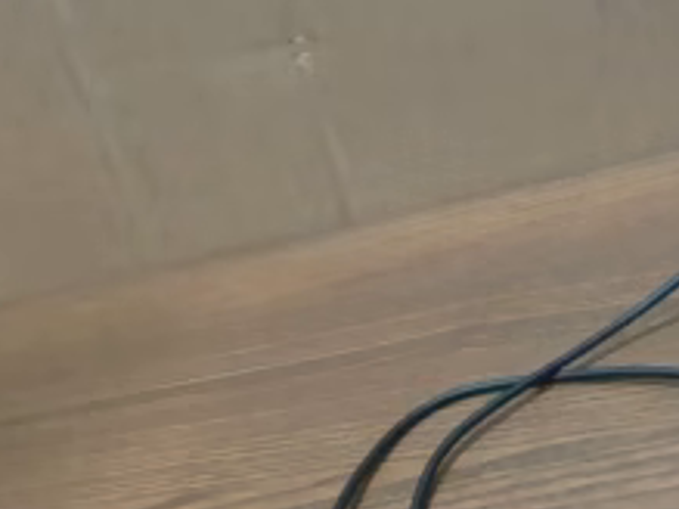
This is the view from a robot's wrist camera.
1. Does point (x=181, y=169) lie farther from the camera than point (x=190, y=398)? Return JSON.
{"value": true}
2. Does point (x=435, y=41) lie farther from the camera than point (x=500, y=333)? Return JSON.
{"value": true}
3. Does point (x=472, y=131) lie farther from the camera than point (x=457, y=504)? Return JSON.
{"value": true}
4. How far from the camera would you say point (x=382, y=308) is in cm? Return JSON.
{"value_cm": 53.4}
